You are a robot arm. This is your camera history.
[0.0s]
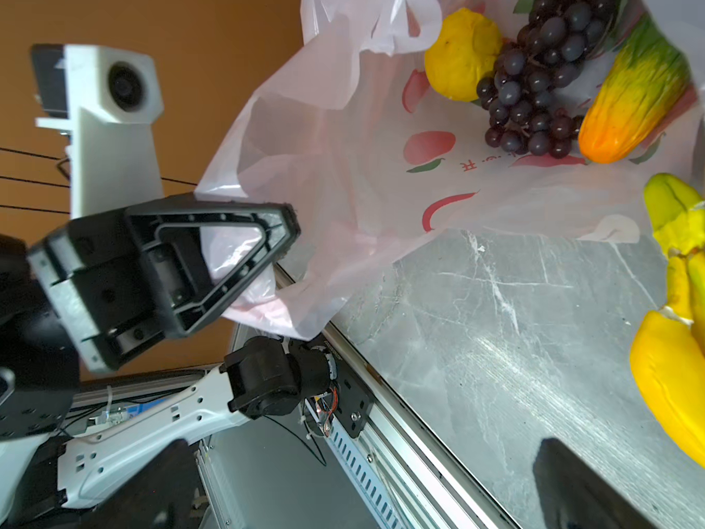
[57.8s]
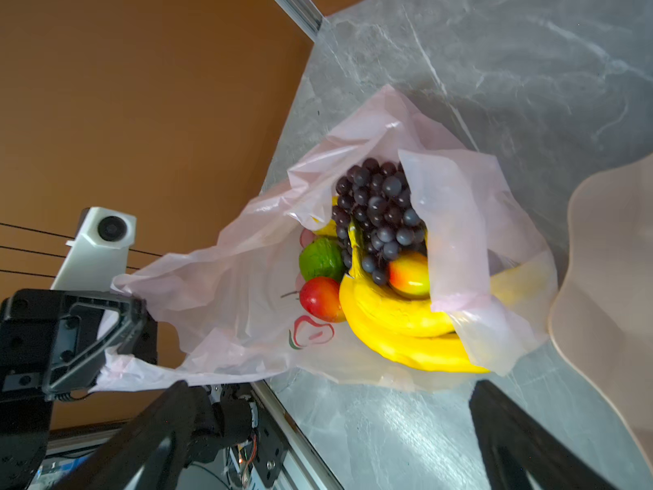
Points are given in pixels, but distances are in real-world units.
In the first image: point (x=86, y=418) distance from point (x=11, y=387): 20 in
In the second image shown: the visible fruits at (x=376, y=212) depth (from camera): 11 in
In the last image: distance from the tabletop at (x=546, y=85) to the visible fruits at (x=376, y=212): 9 in
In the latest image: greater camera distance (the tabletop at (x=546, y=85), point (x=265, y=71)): point (x=265, y=71)
